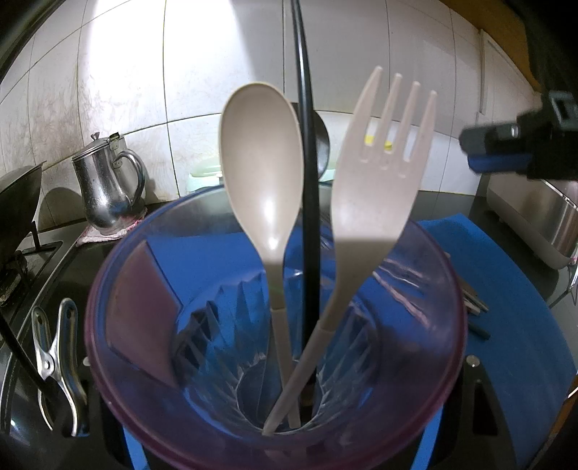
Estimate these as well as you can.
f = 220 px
**Determine whether the point at column 344, row 122 or the point at column 461, row 278 is closer to the camera. Answer in a sentence.**
The point at column 461, row 278 is nearer the lens.

**Give the depth of the point at column 330, row 129 relative to the camera. Tell me briefly.**
34.9 cm from the camera.

**Determine the distance from the point at column 330, row 129 to the point at column 344, row 122. Answer in a sentence.**
It comes to 3.2 cm.

**Camera distance of the point at column 115, row 232? Tell me briefly.**
28.6 cm from the camera.

